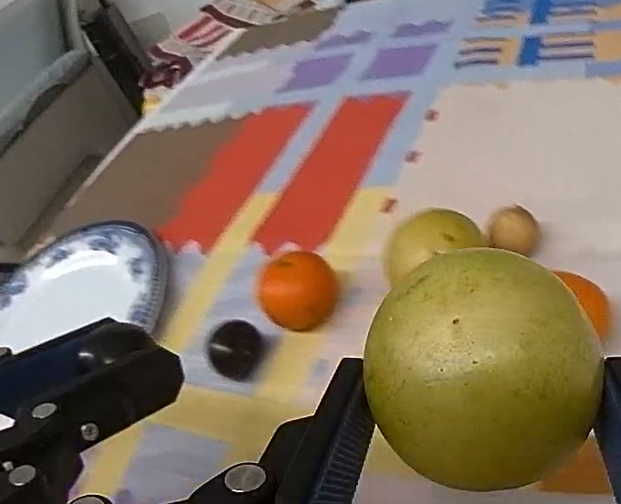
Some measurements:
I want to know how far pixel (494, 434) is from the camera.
Approximately 8.5 cm.
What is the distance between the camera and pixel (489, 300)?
Somewhere near 8.9 cm.
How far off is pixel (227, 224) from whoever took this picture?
It's roughly 39.2 cm from the lens.
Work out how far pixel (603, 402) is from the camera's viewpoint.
Somewhere near 9.2 cm.
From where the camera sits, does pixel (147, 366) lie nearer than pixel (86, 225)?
yes
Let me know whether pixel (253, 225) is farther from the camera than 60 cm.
no
